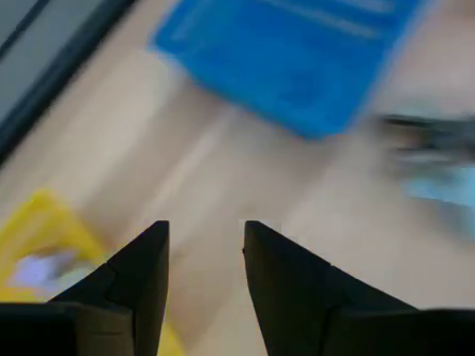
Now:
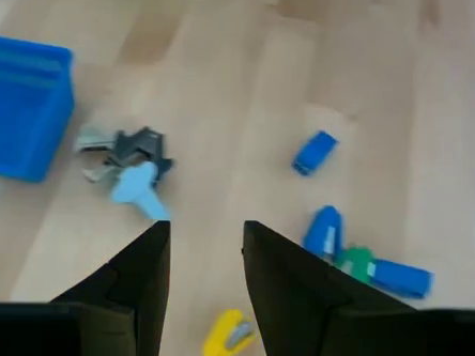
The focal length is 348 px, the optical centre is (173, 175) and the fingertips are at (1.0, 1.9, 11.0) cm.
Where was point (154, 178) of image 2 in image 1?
out of view
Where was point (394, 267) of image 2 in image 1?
out of view
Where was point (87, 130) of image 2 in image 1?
[404, 100]
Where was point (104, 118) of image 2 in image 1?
[425, 86]
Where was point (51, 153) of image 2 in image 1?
[355, 116]
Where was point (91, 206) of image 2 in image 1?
[376, 188]
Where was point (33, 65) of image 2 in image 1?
[358, 3]
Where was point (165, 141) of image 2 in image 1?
out of view
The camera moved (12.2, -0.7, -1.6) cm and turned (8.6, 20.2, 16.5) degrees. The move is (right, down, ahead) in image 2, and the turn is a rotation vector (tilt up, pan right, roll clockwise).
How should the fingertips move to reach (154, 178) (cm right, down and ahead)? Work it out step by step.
Match in image 1: out of view, so can't triangulate
Depth ≈ 26.6 cm
Right of the camera = (x - centre x) × depth / focal length = (154 - 173) × 26.6 / 348 = -1.5 cm
Down from the camera = (y - centre y) × depth / focal length = (178 - 175) × 26.6 / 348 = 0.2 cm
Offset = (right, down, depth) - fingertips = (-1.5, 0.2, 26.6) - (1.0, 1.9, 11.0) = (-2.5, -1.7, 15.6) cm
Between the fingers? no
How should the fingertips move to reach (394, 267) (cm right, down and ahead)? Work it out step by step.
Match in image 1: out of view, so can't triangulate
Depth ≈ 25.0 cm
Right of the camera ≈ 16.1 cm
Down from the camera ≈ 6.7 cm
Offset = (right, down, depth) - fingertips = (16.1, 6.7, 25.0) - (1.0, 1.9, 11.0) = (15.1, 4.8, 14.0) cm
Between the fingers? no
